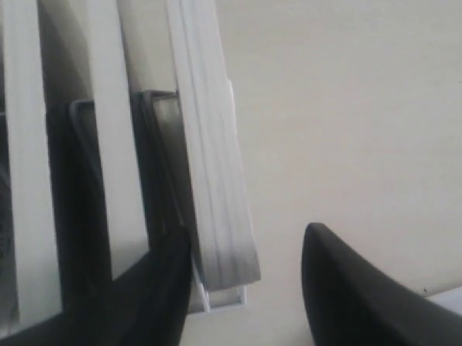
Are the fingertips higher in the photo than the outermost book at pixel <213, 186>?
no
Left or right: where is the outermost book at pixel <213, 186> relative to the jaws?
left
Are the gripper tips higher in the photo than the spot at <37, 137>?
no
